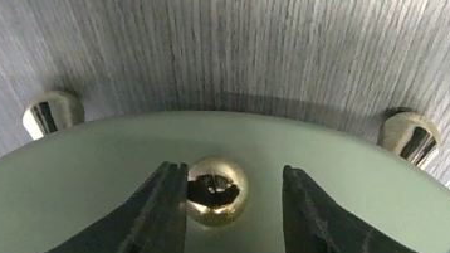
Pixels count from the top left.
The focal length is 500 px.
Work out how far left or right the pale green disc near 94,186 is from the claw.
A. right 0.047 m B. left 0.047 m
B
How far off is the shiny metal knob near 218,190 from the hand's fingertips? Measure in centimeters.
1.0 cm.
